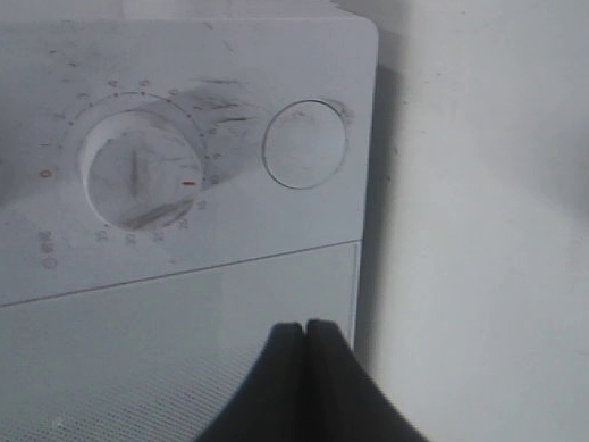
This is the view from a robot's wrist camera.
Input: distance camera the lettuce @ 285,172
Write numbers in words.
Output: no lettuce in view
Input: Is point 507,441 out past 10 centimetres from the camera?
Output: yes
